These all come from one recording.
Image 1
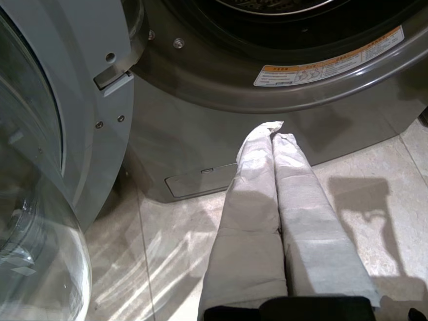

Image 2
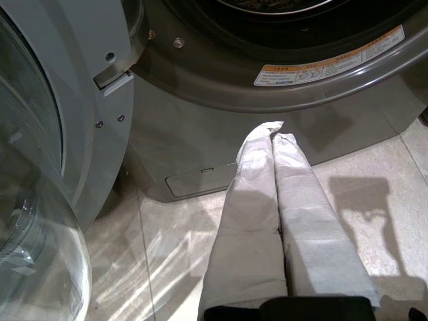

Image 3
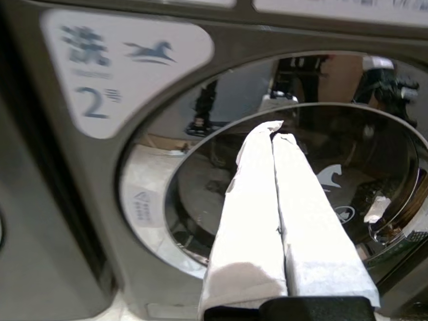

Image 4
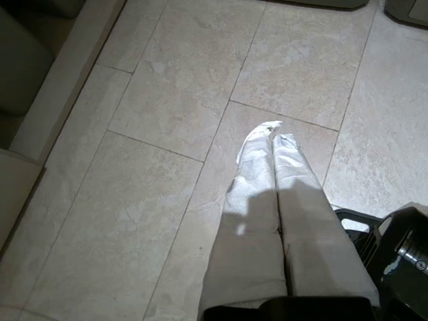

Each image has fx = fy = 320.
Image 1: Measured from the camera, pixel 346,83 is 50.6cm away.
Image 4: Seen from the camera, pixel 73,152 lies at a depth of 104.6cm.
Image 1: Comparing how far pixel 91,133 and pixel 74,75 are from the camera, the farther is pixel 91,133.
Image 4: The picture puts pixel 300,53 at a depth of 97.8cm.
